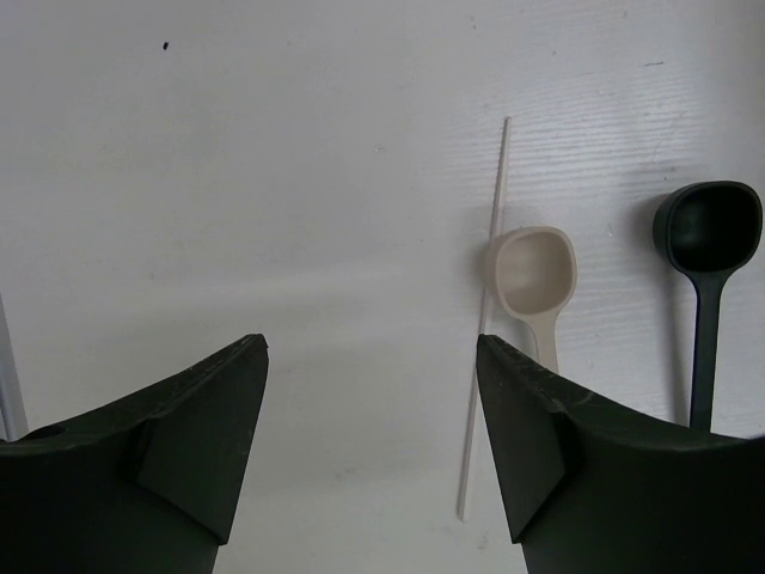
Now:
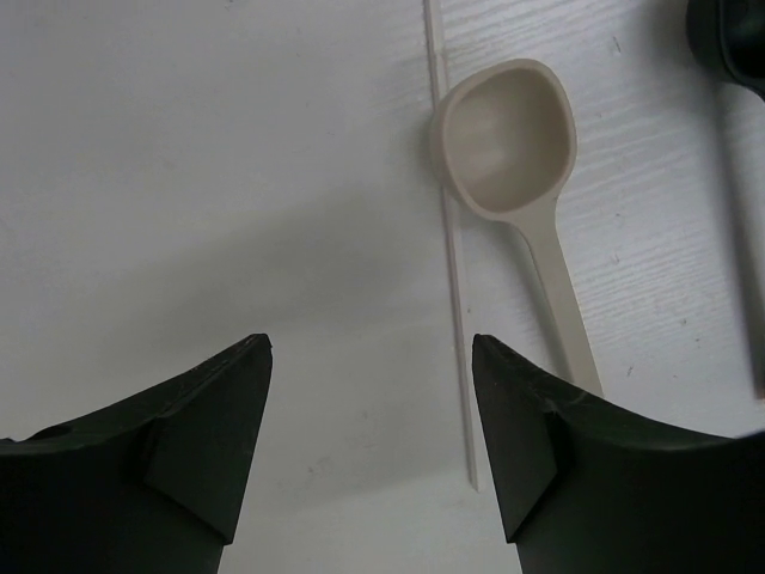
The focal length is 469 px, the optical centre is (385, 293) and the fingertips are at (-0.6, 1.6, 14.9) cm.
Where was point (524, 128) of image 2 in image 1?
[545, 266]
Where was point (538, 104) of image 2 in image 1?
[556, 254]
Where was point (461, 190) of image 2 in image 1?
[500, 294]
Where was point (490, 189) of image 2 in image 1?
[517, 298]
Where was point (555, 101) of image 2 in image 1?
[567, 254]
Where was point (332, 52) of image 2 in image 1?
[434, 191]
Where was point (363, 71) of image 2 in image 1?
[451, 207]
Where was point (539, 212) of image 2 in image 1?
[546, 320]
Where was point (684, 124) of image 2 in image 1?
[646, 286]
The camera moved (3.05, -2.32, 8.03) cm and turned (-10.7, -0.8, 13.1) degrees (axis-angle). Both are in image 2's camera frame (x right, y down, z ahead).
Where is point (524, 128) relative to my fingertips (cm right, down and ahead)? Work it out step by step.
In image 1: (545, 266)
Lens distortion: small
Corrected for the turn = (545, 266) rotated by (10.7, 0.8, -13.1) degrees = (537, 138)
Disparity in x = 537 - 524 = 13 px
Pixels from centre = 537 - 385 = 152 px
Depth = (focal length * move right - pixels from centre * move ahead) / disparity = (469 * 3.05 - 152 * 8.03) / 13 = (1430.45 - 1220.56) / 13 = 209.89 / 13 = 16.1 cm
Right of the camera = (x - centre x) * depth / focal length = (524 - 385) * 16.1 / 469 = 4.8 cm
Down from the camera = (y - centre y) * depth / focal length = (128 - 293) * 16.1 / 469 = -5.7 cm
Offset = (right, down, depth) - fingertips = (4.8, -5.7, 16.1) - (-0.6, 1.6, 14.9) = (5.4, -7.3, 1.2) cm
Between the fingers? no
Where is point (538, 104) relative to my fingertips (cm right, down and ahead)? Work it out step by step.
In image 1: (556, 254)
Lens distortion: small
Corrected for the turn = (556, 254) rotated by (10.7, 0.8, -13.1) degrees = (547, 123)
Disparity in y = 123 - 104 = 19 px
Pixels from centre = 123 - 293 = -170 px
Depth = (focal length * move down - pixels from centre * move ahead) / disparity = (469 * (-2.32) - (-170) * 8.03) / 19 = (-1088.08 - (-1365.1)) / 19 = 277.02 / 19 = 14.6 cm
Right of the camera = (x - centre x) * depth / focal length = (538 - 385) * 14.6 / 469 = 4.8 cm
Down from the camera = (y - centre y) * depth / focal length = (104 - 293) * 14.6 / 469 = -5.9 cm
Offset = (right, down, depth) - fingertips = (4.8, -5.9, 14.6) - (-0.6, 1.6, 14.9) = (5.4, -7.5, -0.3) cm
Between the fingers? no
